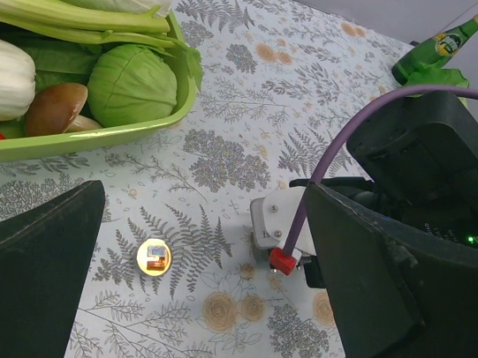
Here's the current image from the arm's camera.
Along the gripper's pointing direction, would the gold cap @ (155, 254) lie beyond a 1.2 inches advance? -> Yep.
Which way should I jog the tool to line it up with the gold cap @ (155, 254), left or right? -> For the gold cap @ (155, 254), it's left.
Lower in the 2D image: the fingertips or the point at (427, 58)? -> The fingertips are lower in the 2D image.
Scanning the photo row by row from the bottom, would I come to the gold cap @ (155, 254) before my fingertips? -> Yep.
